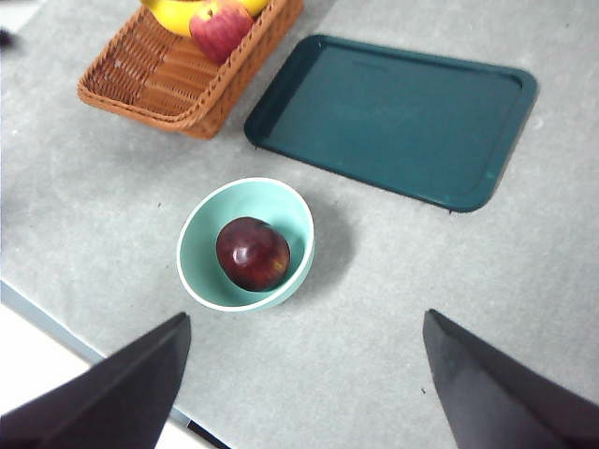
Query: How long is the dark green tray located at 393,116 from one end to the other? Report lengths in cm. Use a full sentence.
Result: Measured end to end, the dark green tray located at 393,116 is approximately 27.0 centimeters.
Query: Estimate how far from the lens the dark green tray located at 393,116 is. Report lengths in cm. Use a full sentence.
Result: The dark green tray located at 393,116 appears at a camera distance of 42.7 centimeters.
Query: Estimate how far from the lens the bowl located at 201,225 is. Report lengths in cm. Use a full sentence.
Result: The camera sees the bowl located at 201,225 at a depth of 38.9 centimeters.
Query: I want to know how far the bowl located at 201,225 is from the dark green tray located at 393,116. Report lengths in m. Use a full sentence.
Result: A string stretched from the bowl located at 201,225 to the dark green tray located at 393,116 would measure 0.218 meters.
